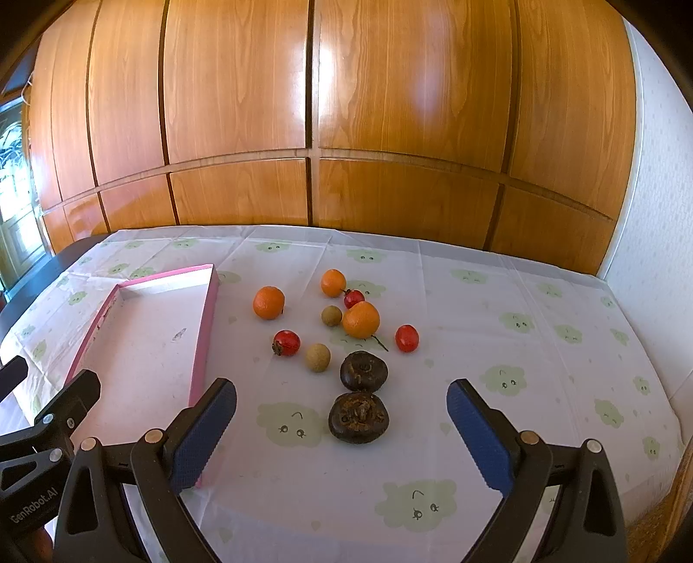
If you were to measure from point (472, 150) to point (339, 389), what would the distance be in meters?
0.463

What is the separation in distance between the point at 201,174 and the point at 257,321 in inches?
16.84

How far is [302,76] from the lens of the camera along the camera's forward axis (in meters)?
0.353

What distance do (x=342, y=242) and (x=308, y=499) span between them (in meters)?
0.409

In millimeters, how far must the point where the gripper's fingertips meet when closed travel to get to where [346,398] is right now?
90

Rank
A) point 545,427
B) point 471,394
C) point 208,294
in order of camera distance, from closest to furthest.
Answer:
point 471,394, point 545,427, point 208,294

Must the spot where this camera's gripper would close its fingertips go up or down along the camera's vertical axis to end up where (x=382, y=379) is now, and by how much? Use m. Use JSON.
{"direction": "down", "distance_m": 0.033}

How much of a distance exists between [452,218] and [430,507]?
1.613ft

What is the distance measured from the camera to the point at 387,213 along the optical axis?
19.89 inches

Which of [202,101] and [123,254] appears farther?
[123,254]

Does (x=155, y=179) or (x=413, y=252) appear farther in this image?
(x=155, y=179)

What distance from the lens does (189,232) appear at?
523 mm

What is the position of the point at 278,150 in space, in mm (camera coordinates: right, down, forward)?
(-125, -303, 460)

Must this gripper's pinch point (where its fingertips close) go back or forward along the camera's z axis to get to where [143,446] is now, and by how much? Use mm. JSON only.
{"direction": "back", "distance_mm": 75}

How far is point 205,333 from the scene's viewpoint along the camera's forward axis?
0.267 metres

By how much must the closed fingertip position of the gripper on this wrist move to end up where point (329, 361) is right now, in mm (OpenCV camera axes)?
(-14, 24, 139)

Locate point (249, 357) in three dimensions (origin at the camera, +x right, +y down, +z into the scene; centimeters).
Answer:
(-9.6, 5.8, 26.5)

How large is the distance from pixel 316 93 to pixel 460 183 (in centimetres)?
32.0

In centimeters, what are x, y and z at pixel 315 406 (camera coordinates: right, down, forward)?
(-2.4, 9.3, 22.6)

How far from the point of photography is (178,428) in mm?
66

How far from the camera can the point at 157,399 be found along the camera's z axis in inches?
8.08

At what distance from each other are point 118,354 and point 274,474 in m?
0.246

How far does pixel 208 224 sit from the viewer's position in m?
0.575

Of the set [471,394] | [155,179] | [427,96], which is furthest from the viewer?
[155,179]

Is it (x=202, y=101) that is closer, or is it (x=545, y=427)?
(x=545, y=427)

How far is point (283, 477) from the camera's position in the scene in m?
0.170

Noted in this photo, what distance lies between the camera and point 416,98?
1.160 ft
